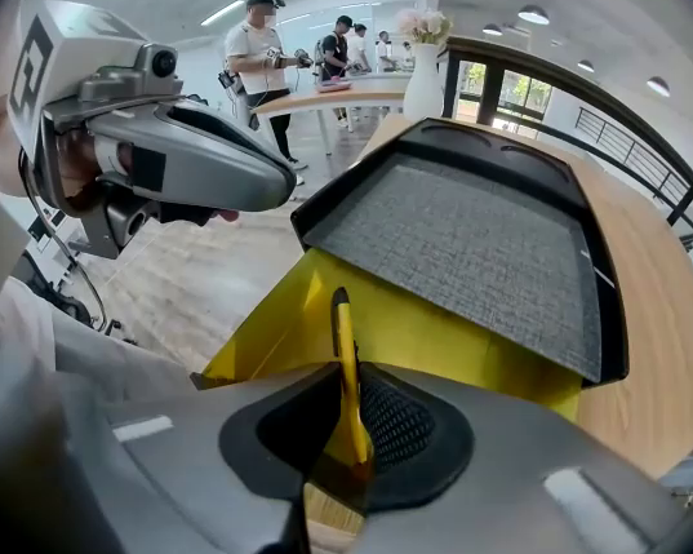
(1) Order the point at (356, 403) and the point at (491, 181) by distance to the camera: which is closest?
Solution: Closer: the point at (356, 403)
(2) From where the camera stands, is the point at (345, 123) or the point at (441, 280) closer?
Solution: The point at (441, 280), it seems.
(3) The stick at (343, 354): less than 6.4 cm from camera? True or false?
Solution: False
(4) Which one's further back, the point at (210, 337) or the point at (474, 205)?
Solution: That would be the point at (210, 337).
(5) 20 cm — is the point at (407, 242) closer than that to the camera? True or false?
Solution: True
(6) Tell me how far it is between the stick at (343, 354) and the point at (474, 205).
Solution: Best guess: 13.8 cm.
